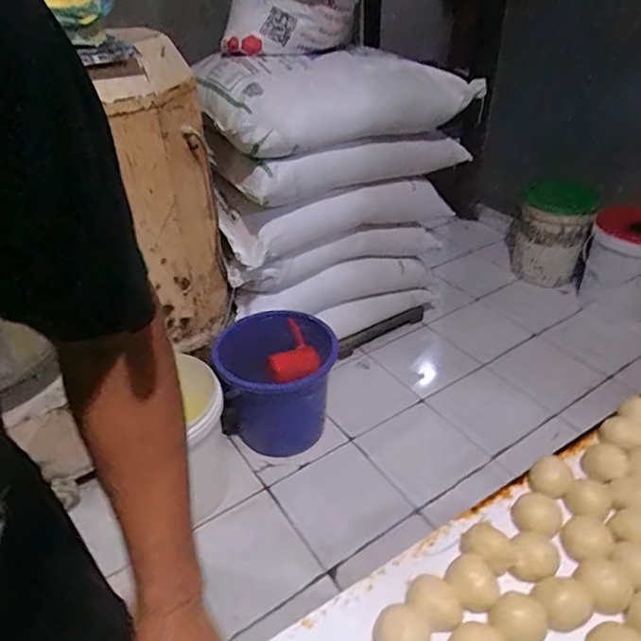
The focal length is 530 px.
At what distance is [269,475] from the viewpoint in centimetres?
150.5

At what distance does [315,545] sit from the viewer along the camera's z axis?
131.9cm

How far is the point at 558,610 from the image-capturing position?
0.461 metres

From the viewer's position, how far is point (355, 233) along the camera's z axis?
5.489 ft

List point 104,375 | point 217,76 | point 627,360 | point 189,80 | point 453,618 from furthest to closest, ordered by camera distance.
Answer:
point 627,360, point 217,76, point 189,80, point 453,618, point 104,375

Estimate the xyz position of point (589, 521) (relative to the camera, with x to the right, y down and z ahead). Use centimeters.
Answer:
(27.1, 20.2, 53.3)

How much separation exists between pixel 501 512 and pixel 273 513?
3.128 ft

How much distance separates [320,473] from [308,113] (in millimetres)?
1033

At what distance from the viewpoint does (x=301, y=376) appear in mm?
1416

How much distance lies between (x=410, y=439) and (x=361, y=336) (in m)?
0.517

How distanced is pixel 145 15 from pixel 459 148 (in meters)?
1.002

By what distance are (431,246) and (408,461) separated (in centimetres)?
89.5

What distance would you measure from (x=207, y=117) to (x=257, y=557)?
1.124 m

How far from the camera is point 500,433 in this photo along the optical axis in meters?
1.613

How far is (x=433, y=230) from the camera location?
2003 mm

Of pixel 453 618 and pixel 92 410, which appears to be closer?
pixel 92 410

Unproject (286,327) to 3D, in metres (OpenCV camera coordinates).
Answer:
(-0.098, 0.021, 1.545)

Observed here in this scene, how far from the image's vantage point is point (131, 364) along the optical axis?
0.388 metres

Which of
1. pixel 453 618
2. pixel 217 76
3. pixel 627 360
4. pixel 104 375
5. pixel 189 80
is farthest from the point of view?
pixel 627 360

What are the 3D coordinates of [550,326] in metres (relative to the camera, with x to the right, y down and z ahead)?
(0.838, 0.022, 1.925)

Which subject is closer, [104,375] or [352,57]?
[104,375]

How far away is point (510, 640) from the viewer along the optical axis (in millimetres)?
447

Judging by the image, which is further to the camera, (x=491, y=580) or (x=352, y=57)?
(x=352, y=57)
